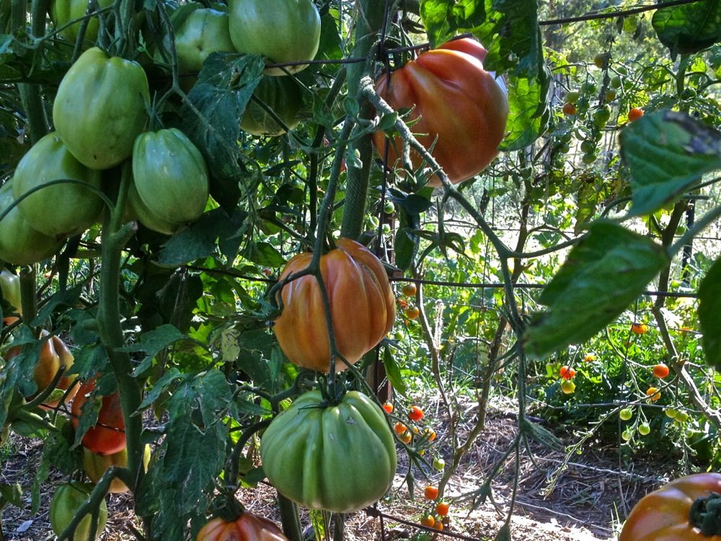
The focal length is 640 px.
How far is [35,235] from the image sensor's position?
0.64 metres

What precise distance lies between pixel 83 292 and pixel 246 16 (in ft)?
3.14

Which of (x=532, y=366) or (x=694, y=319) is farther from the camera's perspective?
(x=532, y=366)

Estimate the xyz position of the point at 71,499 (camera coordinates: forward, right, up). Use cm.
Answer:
(88, -39, -31)

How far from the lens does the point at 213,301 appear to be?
38.2 inches

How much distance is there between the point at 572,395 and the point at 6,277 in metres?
2.57

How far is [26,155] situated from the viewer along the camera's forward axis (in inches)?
24.1

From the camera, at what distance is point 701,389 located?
243 centimetres

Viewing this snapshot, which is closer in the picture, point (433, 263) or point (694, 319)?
point (694, 319)

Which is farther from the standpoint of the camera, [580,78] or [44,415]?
[580,78]

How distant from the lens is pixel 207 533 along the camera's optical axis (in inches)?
26.8

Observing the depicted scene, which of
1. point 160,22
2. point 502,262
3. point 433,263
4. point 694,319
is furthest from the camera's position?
point 433,263

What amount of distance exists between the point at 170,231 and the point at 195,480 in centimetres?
23

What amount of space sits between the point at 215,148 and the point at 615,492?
7.32 ft

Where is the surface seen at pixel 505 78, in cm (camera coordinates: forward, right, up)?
(121, 27, 36)

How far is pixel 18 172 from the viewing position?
0.61m

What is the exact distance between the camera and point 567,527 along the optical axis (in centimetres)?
198

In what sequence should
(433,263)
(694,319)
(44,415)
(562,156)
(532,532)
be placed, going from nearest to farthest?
1. (44,415)
2. (562,156)
3. (532,532)
4. (694,319)
5. (433,263)

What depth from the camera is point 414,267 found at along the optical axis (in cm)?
109

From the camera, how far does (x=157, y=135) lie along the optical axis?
54 centimetres

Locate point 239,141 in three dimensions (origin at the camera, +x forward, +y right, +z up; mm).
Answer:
(1081, -204, 217)

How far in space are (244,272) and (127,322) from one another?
245 mm

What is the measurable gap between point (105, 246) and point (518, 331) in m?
0.40
